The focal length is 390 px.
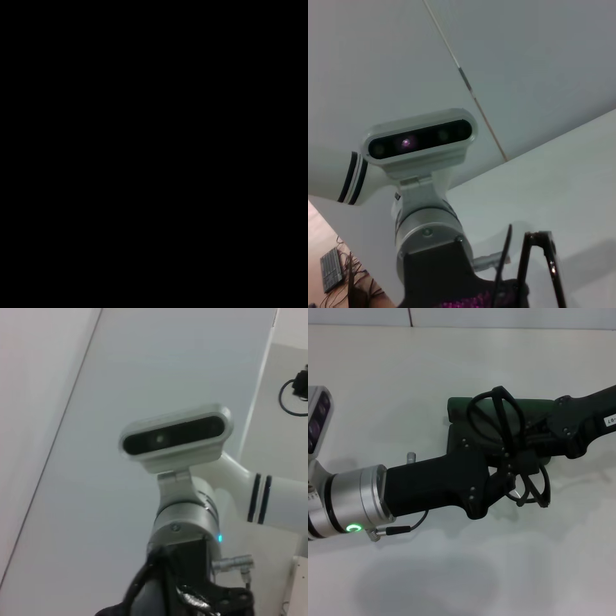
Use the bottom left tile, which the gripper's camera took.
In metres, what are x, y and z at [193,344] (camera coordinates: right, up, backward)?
(0.089, 0.266, -0.884)

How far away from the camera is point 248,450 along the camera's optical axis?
183.1 cm

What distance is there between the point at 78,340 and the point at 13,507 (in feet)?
1.260

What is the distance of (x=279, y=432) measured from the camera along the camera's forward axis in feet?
6.098

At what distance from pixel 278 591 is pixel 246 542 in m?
0.241

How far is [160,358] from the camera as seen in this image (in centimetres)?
88.6

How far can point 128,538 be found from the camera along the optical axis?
80.9cm

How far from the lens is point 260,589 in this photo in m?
1.673

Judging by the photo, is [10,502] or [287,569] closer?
[10,502]

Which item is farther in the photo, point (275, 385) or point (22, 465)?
point (275, 385)

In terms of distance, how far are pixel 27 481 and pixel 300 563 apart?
1.287 meters

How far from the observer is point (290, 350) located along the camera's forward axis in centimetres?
193.8

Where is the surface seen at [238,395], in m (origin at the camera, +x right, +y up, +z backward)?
(0.185, 0.145, -0.849)

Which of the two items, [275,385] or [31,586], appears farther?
[275,385]

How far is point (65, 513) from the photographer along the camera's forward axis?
836 mm

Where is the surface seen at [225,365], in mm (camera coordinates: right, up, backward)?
(158, 214, -866)

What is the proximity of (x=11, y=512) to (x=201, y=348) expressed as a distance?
53.6 cm

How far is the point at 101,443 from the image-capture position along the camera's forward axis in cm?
86.1

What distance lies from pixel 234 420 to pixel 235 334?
0.664 ft

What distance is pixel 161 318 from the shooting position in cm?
90.7

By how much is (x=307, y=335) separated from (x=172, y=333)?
4.341 feet
